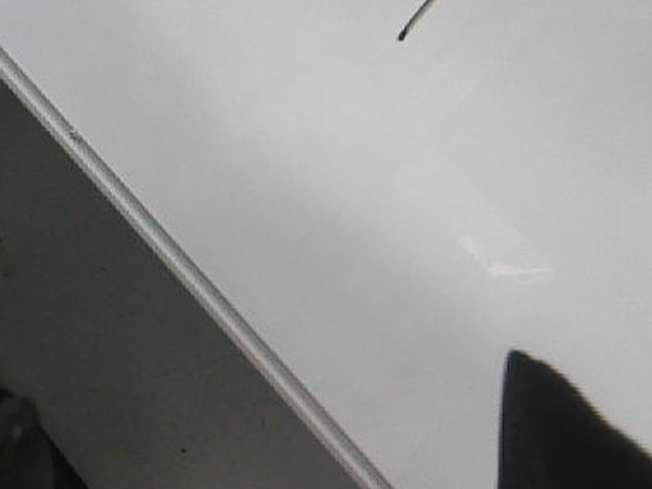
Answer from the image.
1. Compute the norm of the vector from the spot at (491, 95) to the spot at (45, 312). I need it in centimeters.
92.1 cm
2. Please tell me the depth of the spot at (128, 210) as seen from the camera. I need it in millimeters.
467 mm
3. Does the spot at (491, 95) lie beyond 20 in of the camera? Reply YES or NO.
NO
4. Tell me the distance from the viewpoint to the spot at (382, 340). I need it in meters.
0.401 m
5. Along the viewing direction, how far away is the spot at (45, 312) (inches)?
44.1 in
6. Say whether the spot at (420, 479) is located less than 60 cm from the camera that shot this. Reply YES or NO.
YES
